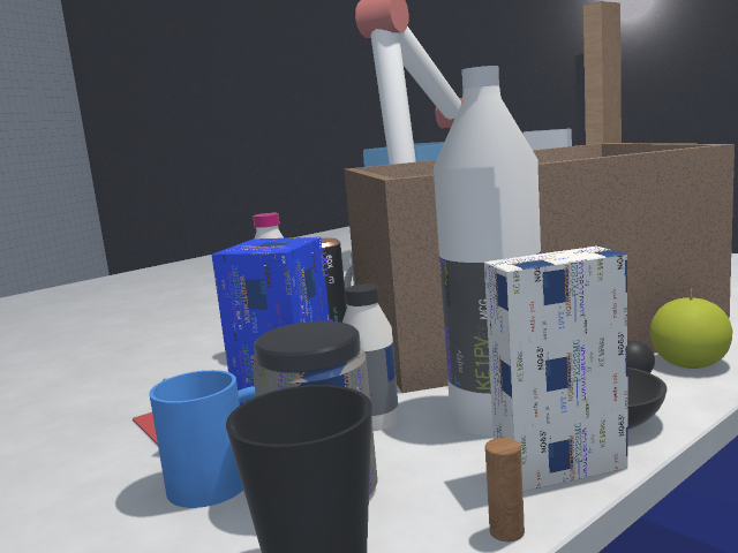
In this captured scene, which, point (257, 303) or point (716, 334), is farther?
point (716, 334)

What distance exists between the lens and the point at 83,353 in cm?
93.6

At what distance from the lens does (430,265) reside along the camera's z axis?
2.209 feet

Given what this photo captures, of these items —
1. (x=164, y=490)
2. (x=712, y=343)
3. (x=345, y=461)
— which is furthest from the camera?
(x=712, y=343)

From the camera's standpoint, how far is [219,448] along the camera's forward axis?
0.509 metres

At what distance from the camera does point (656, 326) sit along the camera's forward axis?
0.688m

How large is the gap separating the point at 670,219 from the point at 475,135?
0.296 metres

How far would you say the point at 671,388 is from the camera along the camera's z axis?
647mm

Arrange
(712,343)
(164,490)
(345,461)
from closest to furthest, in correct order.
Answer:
(345,461) < (164,490) < (712,343)

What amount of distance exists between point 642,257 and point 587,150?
27.8 centimetres

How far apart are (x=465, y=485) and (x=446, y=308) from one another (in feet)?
0.501

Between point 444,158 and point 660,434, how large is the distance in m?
0.293

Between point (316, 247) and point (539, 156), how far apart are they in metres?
0.462

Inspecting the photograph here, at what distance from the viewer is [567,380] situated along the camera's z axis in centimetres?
48.4

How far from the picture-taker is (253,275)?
0.556 m

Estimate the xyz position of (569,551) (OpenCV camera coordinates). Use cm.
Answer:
(13.0, 17.9, 43.7)

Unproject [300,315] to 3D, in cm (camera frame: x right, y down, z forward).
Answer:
(-5.8, 3.3, 56.5)

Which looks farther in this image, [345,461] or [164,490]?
[164,490]

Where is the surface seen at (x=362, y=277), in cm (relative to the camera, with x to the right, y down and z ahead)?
(-0.8, 0.1, 85.8)

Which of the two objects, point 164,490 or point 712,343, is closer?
point 164,490

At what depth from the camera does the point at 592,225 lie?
698mm

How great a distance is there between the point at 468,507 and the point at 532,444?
0.212 ft

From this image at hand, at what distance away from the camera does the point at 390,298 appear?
69.5 cm
